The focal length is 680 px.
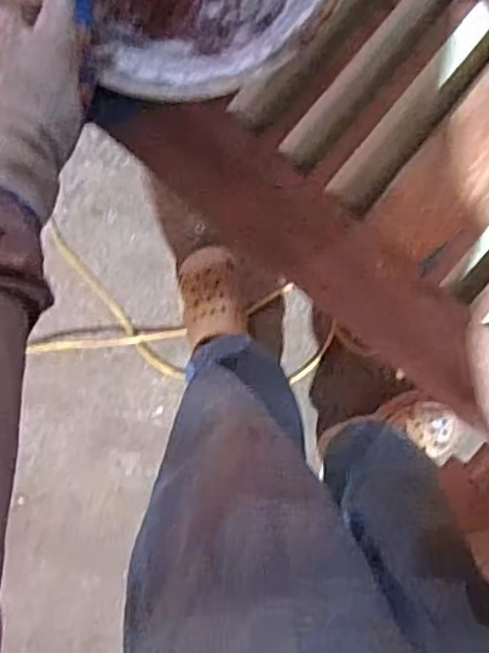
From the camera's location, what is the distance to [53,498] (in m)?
1.305

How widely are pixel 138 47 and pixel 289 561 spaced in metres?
0.430

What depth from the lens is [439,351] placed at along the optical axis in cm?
47.6

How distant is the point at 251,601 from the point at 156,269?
730 mm

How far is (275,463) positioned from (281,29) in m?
0.457

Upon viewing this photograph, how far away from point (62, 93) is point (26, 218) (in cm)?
7.2

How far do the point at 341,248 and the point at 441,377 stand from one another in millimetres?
117

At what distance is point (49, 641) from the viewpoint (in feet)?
4.434

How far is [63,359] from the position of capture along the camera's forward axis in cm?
124.4

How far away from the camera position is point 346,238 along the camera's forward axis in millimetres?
455

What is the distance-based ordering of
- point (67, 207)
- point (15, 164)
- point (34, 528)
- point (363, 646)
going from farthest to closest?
point (34, 528) → point (67, 207) → point (363, 646) → point (15, 164)

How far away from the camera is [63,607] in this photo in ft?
4.392

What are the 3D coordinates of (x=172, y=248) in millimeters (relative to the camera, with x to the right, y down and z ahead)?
(-121, -136, 1190)

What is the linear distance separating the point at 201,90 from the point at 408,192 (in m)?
0.159

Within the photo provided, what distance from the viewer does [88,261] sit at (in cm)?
120.8

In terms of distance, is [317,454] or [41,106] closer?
[41,106]

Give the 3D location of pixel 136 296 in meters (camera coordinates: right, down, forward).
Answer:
(-0.187, -0.055, 1.214)

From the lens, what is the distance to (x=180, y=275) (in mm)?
1169

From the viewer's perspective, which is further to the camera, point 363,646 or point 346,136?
point 363,646

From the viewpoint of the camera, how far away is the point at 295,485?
2.322 ft

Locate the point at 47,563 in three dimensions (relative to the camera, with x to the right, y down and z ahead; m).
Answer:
(-0.366, 0.444, 1.331)

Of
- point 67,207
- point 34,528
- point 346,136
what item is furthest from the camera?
point 34,528

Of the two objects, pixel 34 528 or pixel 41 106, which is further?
pixel 34 528
